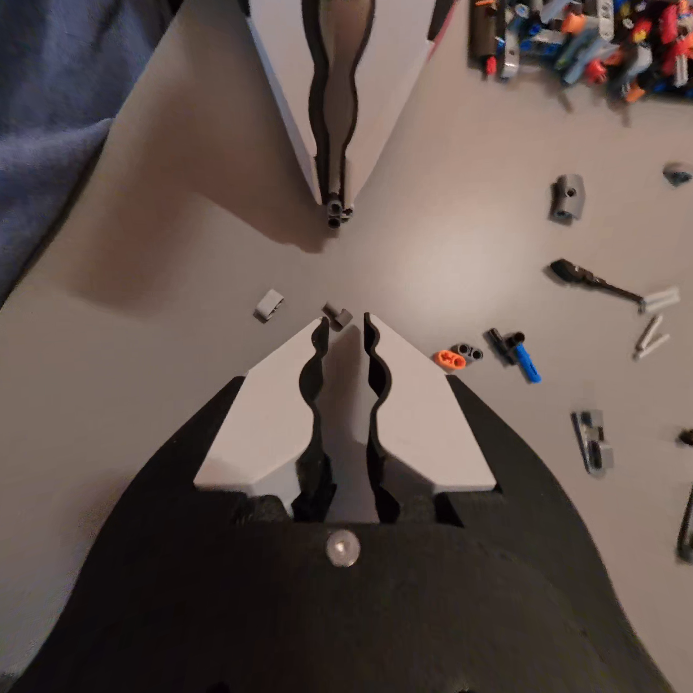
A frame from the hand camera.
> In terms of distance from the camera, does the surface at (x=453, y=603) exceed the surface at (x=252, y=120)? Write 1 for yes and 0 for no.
0
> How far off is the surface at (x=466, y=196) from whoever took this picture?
6.9 inches
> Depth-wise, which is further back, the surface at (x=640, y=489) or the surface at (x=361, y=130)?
The surface at (x=640, y=489)
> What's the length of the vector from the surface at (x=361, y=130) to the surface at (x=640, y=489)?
9.4 inches
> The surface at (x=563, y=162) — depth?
7.1 inches
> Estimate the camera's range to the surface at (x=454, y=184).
6.9 inches
